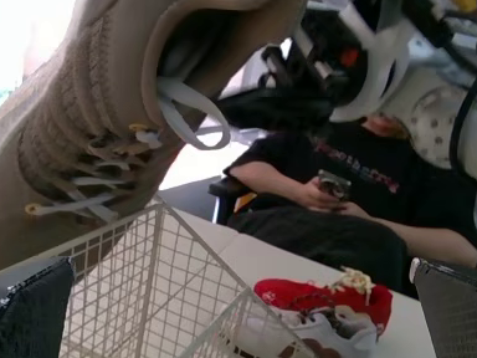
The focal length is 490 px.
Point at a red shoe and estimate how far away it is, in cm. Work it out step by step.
Location: (369, 298)
Endpoints: (285, 279), (391, 311)
Size in pixels = √((391 − 285)² + (311 − 279)²) = 111 px
True size ≈ 13.0 cm
Distance from the camera = focal length × true size ÷ size in pixels = 490 × 13.0 ÷ 111 = 57.4 cm
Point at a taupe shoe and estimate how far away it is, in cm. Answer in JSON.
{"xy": [50, 185], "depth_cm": 23.5}
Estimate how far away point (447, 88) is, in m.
0.32
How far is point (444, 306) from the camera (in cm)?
8.9
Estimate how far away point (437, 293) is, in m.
0.09
